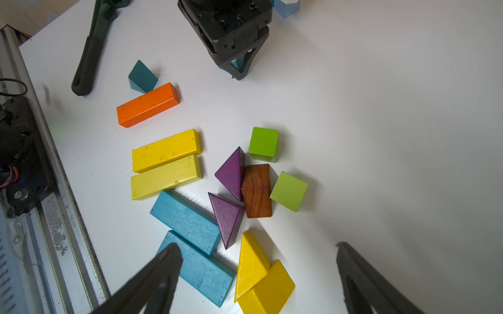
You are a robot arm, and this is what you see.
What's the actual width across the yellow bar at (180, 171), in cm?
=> 2.9 cm.
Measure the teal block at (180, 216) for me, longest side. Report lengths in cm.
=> 9.0 cm.
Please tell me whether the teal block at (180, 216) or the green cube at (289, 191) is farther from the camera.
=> The teal block.
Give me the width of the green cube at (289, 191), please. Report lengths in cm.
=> 3.0 cm.
